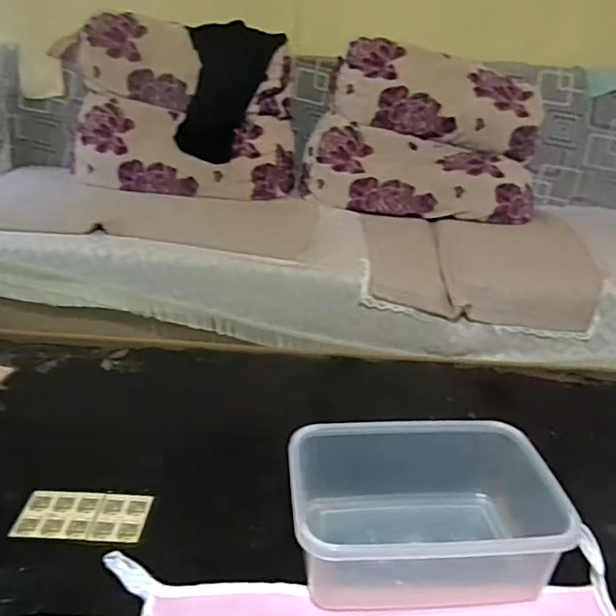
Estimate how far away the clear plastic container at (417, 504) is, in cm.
54.9
